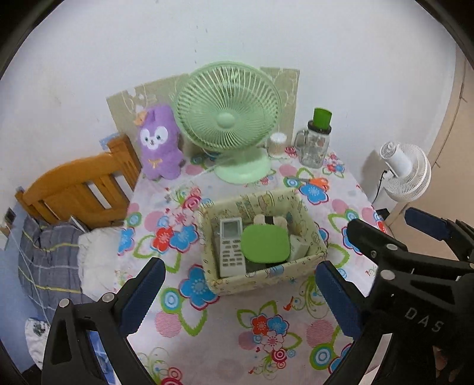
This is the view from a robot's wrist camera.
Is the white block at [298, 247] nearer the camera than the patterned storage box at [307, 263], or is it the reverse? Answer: That's the patterned storage box.
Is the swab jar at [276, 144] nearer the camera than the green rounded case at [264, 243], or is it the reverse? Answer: That's the green rounded case.
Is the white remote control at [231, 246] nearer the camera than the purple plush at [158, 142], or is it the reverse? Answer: That's the white remote control.
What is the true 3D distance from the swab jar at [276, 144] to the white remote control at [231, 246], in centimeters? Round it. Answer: Looks like 36 cm.
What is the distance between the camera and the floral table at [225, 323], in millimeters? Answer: Looks like 285 mm.
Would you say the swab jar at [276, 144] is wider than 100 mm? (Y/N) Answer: N.
